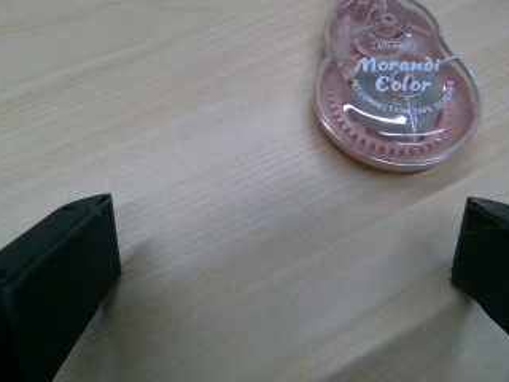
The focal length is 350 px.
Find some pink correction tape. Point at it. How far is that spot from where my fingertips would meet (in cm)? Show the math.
Where the fingertips would meet: pixel (284, 214), depth ~ 11.4 cm
Pink correction tape: pixel (398, 109), depth ~ 10.3 cm
Forward = object depth - fingertip depth = 10.3 - 11.4 = -1.1 cm
Right of the fingertips ~ 3.3 cm
Down from the fingertips ~ -3.2 cm
Total distance = sqrt(forward**2 + right**2 + down**2) = sqrt((-1.1)**2 + 3.3**2 + (-3.2)**2) = 4.7 cm
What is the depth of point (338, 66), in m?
0.115
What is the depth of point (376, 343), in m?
0.089
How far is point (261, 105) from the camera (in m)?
0.123
